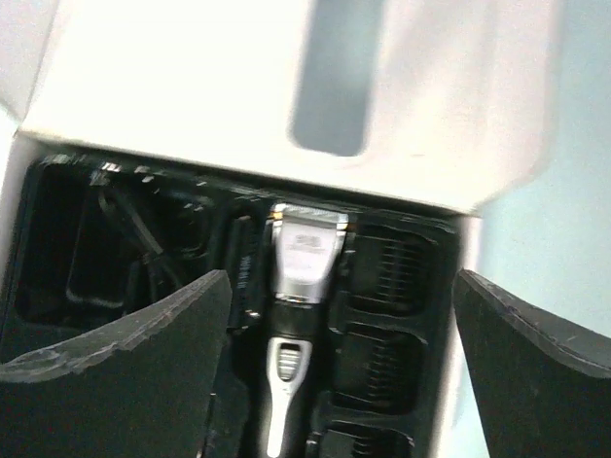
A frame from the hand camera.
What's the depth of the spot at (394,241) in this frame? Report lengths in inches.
10.0 inches, roughly.
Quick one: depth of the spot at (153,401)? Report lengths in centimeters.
That's 9.2 centimeters.
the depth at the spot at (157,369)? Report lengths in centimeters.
That's 9.4 centimeters.
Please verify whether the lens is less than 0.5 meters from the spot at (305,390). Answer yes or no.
Yes
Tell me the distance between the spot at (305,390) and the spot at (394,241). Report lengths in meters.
Around 0.106 meters.
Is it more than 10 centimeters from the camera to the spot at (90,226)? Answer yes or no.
Yes
